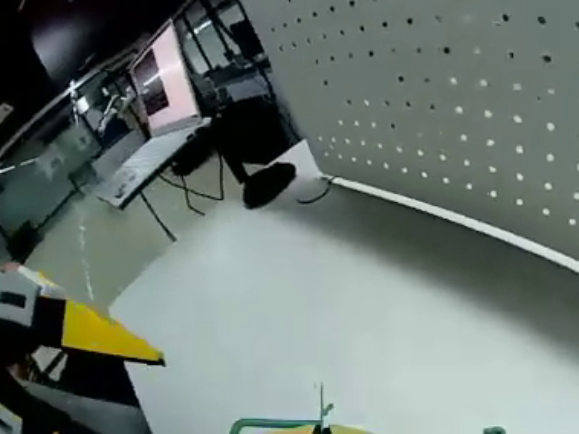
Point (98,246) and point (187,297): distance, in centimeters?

About 356.0 centimeters

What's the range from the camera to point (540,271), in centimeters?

About 21.7 centimeters

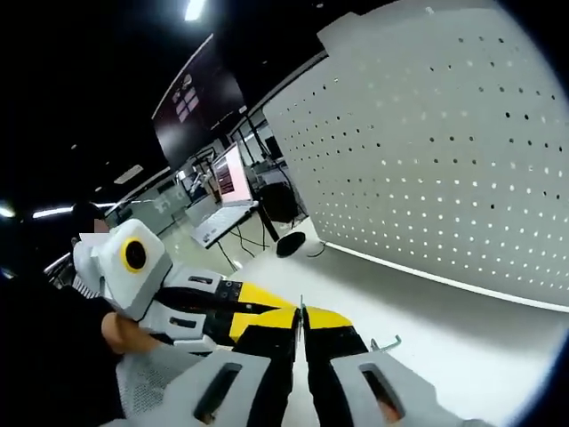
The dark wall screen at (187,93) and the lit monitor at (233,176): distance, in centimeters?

About 40.8 centimeters

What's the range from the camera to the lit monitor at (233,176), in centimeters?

About 73.4 centimeters

